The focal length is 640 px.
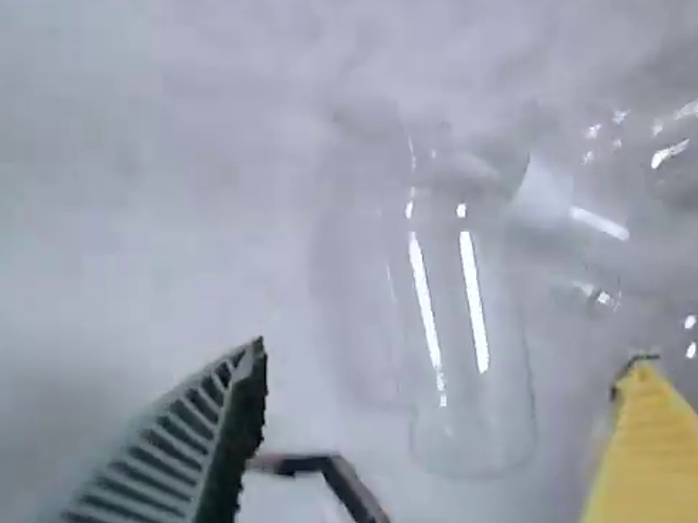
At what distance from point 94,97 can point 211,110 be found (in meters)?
0.036

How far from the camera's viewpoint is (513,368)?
0.749 feet

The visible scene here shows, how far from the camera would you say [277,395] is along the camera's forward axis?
0.224 metres

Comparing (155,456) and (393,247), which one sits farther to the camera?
(393,247)

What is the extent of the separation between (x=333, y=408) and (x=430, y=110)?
0.107 meters

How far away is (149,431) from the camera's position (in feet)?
0.311

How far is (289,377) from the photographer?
22.2 centimetres

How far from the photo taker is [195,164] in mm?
202

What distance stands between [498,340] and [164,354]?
114mm

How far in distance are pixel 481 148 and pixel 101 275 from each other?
0.130 metres

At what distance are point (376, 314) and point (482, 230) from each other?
0.148 feet

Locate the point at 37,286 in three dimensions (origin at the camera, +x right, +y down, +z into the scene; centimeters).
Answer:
(-10.2, 0.8, 20.7)

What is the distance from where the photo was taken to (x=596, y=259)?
0.725ft

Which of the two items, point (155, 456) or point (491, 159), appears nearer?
point (155, 456)

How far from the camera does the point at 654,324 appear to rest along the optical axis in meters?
0.229

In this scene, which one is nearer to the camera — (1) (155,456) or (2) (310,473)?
(1) (155,456)

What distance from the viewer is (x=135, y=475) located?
0.285ft

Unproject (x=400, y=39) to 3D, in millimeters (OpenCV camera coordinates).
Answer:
(16, -69, 199)

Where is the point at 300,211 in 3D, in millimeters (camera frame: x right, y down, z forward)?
(-16, -16, 208)

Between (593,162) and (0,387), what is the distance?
0.691ft

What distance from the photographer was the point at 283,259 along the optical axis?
0.695ft
